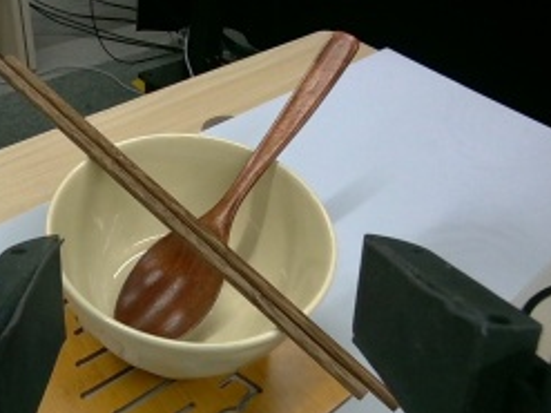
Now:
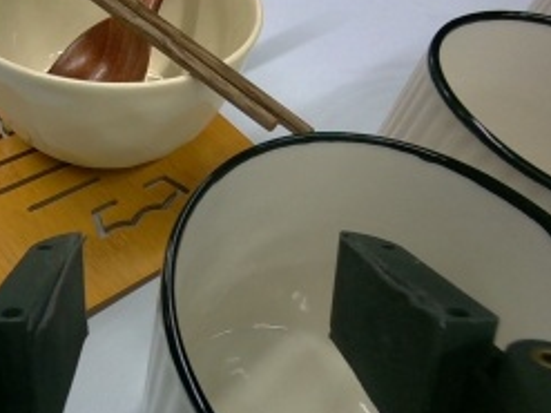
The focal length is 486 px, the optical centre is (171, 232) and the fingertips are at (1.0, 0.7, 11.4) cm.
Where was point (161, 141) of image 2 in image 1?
[242, 366]
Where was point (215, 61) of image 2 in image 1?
[299, 316]
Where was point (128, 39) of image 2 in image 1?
[200, 258]
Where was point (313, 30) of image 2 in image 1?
[366, 189]
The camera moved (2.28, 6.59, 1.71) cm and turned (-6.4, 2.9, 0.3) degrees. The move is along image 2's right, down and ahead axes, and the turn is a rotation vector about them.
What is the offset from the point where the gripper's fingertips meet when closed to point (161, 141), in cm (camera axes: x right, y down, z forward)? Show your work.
Same point in image 1: (242, 366)
Lens distortion: small
Corrected for the turn = (242, 366) rotated by (6.4, -2.9, -0.3) degrees = (216, 308)
Parallax in y = 308 - 141 = 167 px
Pixels from centre = 308 - 232 = 76 px
Depth = (focal length * move down - pixels from centre * move ahead) / parallax = (486 * 6.59 - 76 * 1.71) / 167 = (3202.74 - 129.96) / 167 = 3072.78 / 167 = 18.4 cm
Right of the camera = (x - centre x) * depth / focal length = (161 - 171) * 18.4 / 486 = -0.4 cm
Down from the camera = (y - centre y) * depth / focal length = (141 - 232) * 18.4 / 486 = -3.4 cm
Offset = (right, down, depth) - fingertips = (-0.4, -3.4, 18.4) - (1.0, 0.7, 11.4) = (-1.4, -4.1, 7.0) cm
Is that point where the fingertips would close? no
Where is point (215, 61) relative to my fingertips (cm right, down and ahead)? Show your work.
Same point in image 1: (299, 316)
Lens distortion: small
Corrected for the turn = (299, 316) rotated by (6.4, -2.9, -0.3) degrees = (272, 260)
Parallax in y = 260 - 61 = 199 px
Pixels from centre = 260 - 232 = 28 px
Depth = (focal length * move down - pixels from centre * move ahead) / parallax = (486 * 6.59 - 28 * 1.71) / 199 = (3202.74 - 47.88) / 199 = 3154.86 / 199 = 15.9 cm
Right of the camera = (x - centre x) * depth / focal length = (215 - 171) * 15.9 / 486 = 1.4 cm
Down from the camera = (y - centre y) * depth / focal length = (61 - 232) * 15.9 / 486 = -5.6 cm
Offset = (right, down, depth) - fingertips = (1.4, -5.6, 15.9) - (1.0, 0.7, 11.4) = (0.4, -6.3, 4.5) cm
Is that point where the fingertips would close? no
